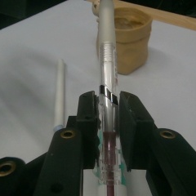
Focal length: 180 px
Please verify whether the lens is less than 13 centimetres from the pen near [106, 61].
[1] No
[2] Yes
2
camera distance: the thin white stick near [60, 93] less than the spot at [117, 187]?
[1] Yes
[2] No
2
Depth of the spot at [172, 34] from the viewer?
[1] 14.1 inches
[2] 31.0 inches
1
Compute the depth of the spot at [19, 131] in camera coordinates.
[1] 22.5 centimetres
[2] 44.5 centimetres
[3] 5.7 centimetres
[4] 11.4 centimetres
1
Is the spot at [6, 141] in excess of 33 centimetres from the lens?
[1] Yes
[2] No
2
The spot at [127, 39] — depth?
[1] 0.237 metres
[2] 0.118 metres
1
